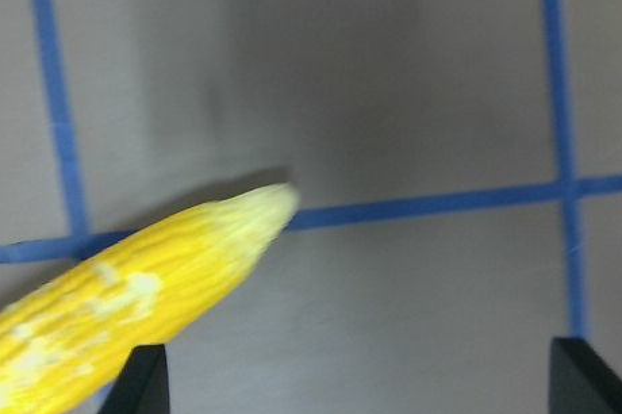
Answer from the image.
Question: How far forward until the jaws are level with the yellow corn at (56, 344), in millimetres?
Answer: 102 millimetres

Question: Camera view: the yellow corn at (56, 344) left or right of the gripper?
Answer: Left

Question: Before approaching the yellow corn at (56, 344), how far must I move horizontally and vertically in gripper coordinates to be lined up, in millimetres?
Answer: 119 millimetres to the left and 45 millimetres down

